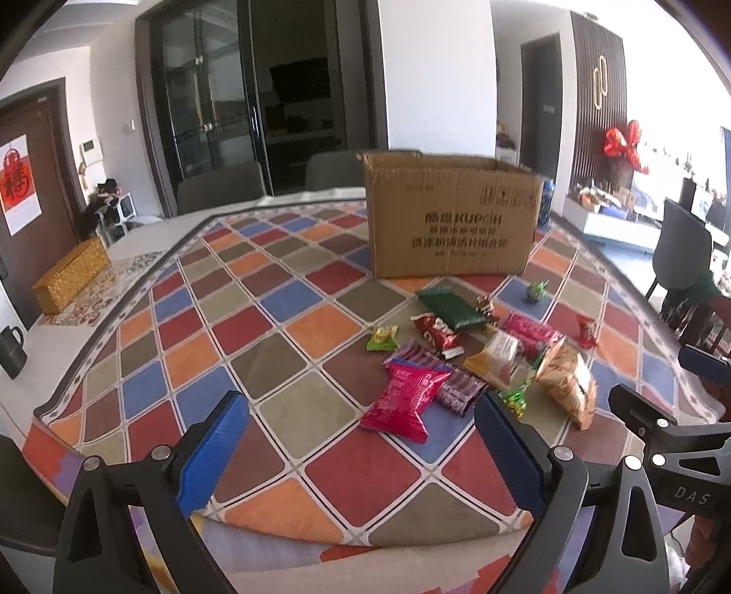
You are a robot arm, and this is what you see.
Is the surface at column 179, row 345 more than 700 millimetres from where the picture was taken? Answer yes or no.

no

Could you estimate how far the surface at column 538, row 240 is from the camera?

roughly 47.9 centimetres

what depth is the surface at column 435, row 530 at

roughly 13.9 centimetres

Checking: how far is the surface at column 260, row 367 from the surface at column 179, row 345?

roughly 13.4 centimetres

